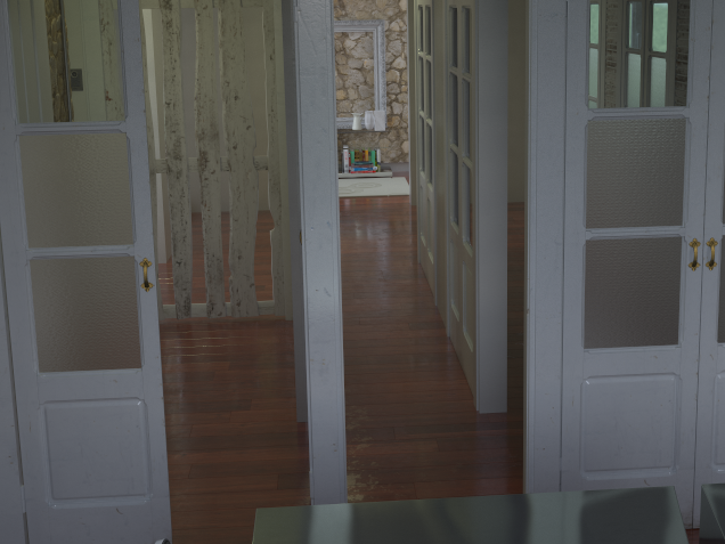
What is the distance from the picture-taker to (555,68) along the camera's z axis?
341cm

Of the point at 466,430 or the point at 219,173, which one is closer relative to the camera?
the point at 466,430

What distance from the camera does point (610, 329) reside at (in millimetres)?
3695

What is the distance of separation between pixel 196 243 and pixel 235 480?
14.8 ft

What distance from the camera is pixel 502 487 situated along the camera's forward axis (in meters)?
4.28

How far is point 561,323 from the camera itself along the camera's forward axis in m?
3.69

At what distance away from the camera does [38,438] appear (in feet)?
12.1

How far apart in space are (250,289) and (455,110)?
1823 mm

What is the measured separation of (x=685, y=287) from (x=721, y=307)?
166mm

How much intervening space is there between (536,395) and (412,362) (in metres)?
2.06

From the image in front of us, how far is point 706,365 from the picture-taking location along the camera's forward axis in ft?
12.2

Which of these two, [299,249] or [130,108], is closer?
[130,108]

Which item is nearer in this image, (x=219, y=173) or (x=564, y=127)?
(x=564, y=127)

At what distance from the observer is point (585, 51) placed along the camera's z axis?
3411 mm

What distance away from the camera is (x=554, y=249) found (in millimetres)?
3579

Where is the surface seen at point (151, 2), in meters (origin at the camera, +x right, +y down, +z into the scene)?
(-1.28, -1.63, 6.06)

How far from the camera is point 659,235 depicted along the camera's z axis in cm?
360

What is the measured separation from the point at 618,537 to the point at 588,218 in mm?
1324

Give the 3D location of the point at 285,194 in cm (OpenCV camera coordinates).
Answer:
(-48, -49, 634)

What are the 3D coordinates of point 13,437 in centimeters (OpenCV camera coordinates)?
(-123, 58, 367)

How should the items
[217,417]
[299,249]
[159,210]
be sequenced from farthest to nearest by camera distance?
[159,210] > [217,417] > [299,249]

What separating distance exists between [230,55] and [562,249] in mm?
3214

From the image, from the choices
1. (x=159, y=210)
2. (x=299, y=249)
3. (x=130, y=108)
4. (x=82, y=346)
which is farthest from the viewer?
(x=159, y=210)
